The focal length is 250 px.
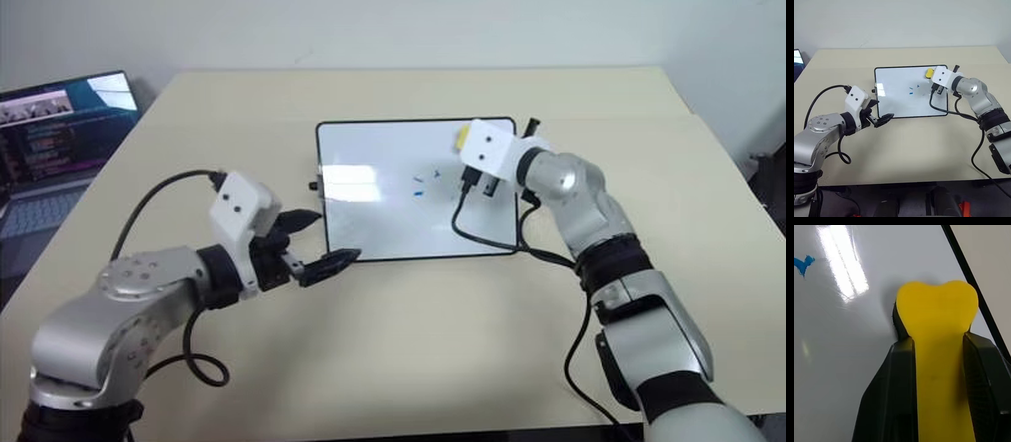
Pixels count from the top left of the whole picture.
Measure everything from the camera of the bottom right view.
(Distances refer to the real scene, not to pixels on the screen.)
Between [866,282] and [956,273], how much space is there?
0.043m

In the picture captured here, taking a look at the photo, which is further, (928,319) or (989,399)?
(928,319)

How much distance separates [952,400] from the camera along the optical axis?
3.69 inches

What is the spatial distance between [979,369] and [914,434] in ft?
0.086

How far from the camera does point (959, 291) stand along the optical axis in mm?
102

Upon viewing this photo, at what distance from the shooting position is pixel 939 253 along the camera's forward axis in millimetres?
118

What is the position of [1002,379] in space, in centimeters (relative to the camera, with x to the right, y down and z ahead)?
(2.7, 1.3, 6.8)

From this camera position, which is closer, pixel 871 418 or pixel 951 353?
pixel 871 418

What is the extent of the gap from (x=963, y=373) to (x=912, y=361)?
0.096 feet

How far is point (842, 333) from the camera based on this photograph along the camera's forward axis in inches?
4.28

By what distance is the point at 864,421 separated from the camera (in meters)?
0.063

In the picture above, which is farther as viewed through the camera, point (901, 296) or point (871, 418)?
point (901, 296)

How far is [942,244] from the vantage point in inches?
4.68

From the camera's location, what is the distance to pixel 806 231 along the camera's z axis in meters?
0.109

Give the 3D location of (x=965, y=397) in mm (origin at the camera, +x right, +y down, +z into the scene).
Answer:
(23, 24, 94)

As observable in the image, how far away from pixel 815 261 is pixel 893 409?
76 mm

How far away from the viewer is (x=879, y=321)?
0.368 feet
